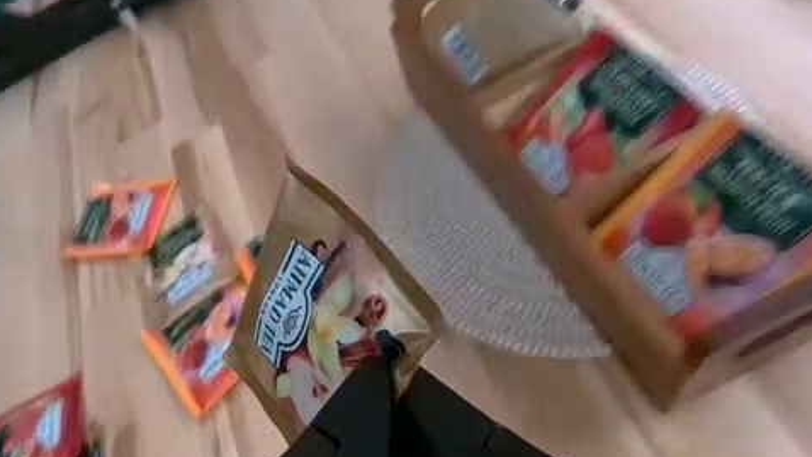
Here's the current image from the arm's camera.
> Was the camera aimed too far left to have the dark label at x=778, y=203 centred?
Yes.
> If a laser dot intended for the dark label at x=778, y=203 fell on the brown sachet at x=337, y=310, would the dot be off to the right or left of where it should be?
Left.
